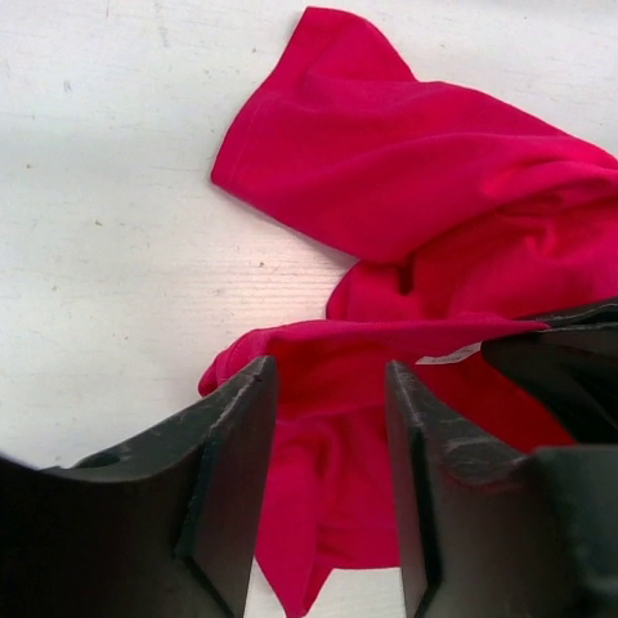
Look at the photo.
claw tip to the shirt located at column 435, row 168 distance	15.3 centimeters
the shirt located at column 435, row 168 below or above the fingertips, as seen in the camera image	above
